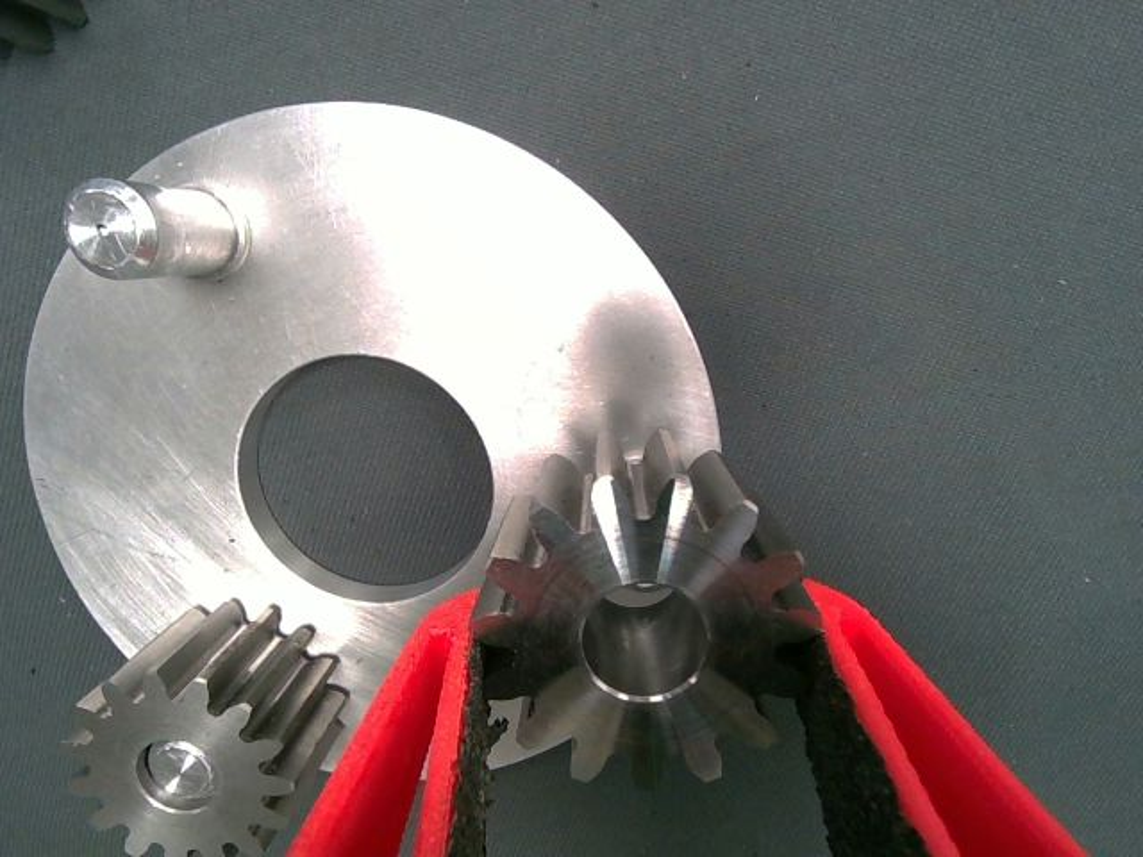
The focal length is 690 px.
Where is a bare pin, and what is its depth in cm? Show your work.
Position in the image: (134, 234)
Edges: (65, 229), (247, 229)
Apparent span = 247 − 65 = 182 px
Physical span ≈ 2.9 cm
Depth = focal length × physical span ÷ apparent span = 690 × 2.9 ÷ 182 = 11.0 cm
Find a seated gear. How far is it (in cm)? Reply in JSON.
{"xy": [197, 759], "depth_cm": 12.3}
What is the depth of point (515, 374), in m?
0.127
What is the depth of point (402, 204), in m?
0.120
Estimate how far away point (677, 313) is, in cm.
12.2
